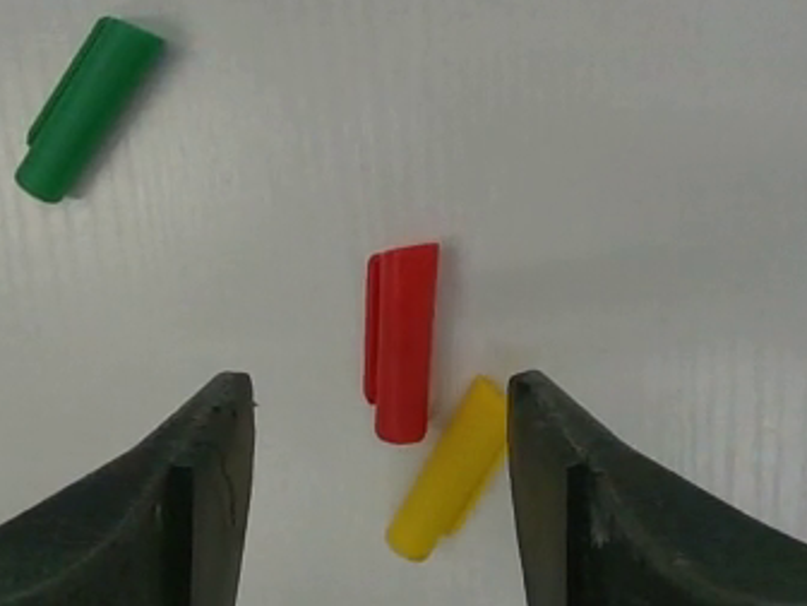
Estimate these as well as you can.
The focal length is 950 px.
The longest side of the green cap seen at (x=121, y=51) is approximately 1.6 in.
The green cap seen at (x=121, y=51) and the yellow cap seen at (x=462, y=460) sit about 4.2 in from each other.
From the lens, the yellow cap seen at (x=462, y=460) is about 7.6 in away.
